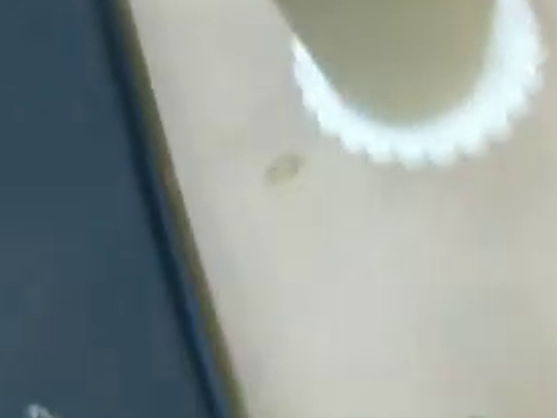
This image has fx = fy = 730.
20 inches: is the surface at (521, 255) farther than that from the camera?
Options: No | Yes
No
In this picture, how far from the camera is the surface at (5, 200)?
Options: 8 inches | 12 inches | 19 inches | 29 inches
12 inches
Compute the norm of the vector from the surface at (122, 23) to the surface at (5, 200).
Options: 5 inches | 4 inches
4 inches
At what distance from the camera does the surface at (122, 23) appear?
Options: 12 inches | 20 inches
12 inches
